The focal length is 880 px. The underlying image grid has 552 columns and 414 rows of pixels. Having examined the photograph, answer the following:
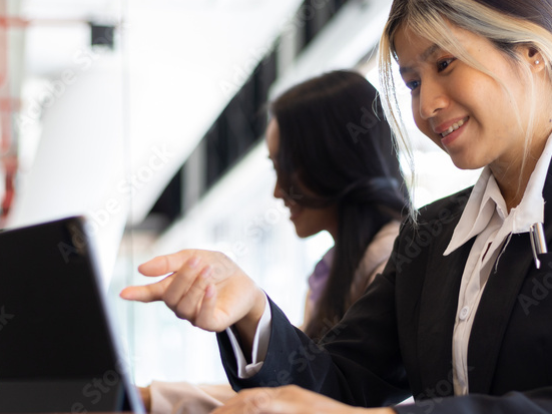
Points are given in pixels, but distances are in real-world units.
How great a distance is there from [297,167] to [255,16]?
3.55 m

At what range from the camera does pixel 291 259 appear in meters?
7.50

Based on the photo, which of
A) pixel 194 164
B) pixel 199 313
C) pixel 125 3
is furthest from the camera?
pixel 194 164

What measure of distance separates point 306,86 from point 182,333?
10.4m

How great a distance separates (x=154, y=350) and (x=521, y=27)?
12.6 metres

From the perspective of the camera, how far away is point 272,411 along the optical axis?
34.3 inches

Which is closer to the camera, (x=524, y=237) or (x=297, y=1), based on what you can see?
(x=524, y=237)

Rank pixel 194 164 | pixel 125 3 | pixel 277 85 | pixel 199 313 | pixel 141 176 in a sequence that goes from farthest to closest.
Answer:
pixel 194 164
pixel 141 176
pixel 277 85
pixel 125 3
pixel 199 313

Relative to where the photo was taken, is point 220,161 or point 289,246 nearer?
point 289,246

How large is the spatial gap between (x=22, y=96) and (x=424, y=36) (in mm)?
6074

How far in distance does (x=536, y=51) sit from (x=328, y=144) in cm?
90

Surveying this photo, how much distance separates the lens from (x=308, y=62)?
19.7ft

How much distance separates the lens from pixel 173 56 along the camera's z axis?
623 centimetres

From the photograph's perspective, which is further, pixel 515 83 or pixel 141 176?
pixel 141 176

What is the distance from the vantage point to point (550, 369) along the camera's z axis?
1.12 m

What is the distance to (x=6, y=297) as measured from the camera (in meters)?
1.05

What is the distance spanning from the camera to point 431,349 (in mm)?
1297

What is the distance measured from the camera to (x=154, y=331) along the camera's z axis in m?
13.8

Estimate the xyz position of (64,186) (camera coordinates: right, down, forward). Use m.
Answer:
(-1.41, -0.13, 6.00)

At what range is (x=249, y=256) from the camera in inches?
373

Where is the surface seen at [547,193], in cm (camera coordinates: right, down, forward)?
(38, -2, 122)

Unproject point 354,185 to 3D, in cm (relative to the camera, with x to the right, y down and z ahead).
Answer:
(19, -5, 218)

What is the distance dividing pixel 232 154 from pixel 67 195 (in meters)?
2.82
